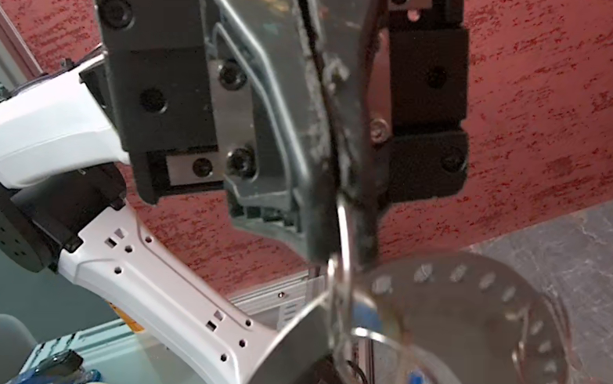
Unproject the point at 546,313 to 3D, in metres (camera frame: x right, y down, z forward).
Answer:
(0.045, 0.021, 0.095)

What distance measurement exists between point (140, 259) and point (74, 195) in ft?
0.231

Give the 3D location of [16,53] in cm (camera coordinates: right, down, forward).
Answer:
(-34.1, -15.8, 68.3)

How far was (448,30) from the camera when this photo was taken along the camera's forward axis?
0.151 meters

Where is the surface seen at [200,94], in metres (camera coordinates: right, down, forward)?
(-0.028, -0.026, 0.152)

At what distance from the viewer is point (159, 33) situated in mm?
139

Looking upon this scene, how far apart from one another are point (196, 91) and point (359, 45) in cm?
6.4

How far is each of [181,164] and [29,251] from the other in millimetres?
323

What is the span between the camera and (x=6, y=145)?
1.278 ft

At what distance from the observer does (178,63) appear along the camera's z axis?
14.6 centimetres

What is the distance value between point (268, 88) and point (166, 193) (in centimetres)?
8.4

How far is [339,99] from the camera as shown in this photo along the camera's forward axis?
0.289 feet

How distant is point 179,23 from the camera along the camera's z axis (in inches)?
5.46

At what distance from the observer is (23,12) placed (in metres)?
0.664

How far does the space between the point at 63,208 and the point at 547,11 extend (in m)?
0.549

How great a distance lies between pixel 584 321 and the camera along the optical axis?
1.780 ft

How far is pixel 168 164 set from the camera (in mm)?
167
